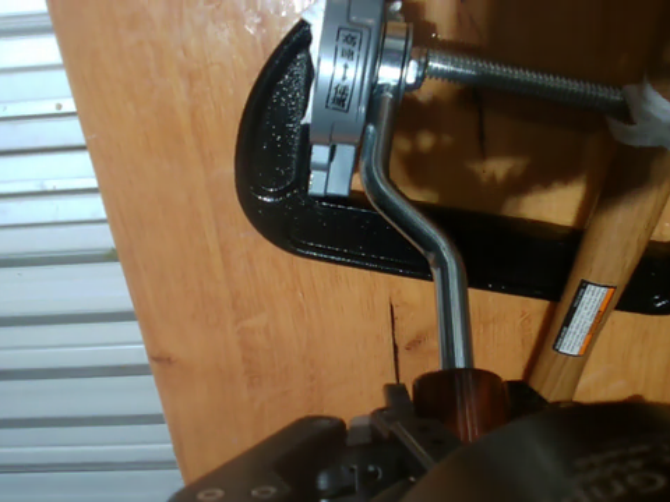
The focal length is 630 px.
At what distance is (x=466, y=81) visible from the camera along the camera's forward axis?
311 millimetres

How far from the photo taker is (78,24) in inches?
13.06

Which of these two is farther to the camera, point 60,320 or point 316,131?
point 60,320

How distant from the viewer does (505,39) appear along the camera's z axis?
32.2 centimetres

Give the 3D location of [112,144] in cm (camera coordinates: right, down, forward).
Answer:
(-12.6, -6.0, 36.1)

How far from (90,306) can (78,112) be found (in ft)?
0.43

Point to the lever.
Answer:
[415, 229]

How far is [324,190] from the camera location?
12.91 inches

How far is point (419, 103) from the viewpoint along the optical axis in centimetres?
34.0

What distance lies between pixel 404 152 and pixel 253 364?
18.0 centimetres

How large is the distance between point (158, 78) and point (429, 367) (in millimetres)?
246

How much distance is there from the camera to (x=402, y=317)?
40.5 cm

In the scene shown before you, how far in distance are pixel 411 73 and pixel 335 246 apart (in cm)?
13.1

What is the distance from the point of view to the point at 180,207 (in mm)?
377

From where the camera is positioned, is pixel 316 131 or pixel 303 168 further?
pixel 303 168

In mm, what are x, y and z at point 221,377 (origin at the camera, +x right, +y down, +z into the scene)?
(-78, 87, 437)

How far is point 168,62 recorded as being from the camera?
0.34 metres

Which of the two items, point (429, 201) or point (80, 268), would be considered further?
point (80, 268)
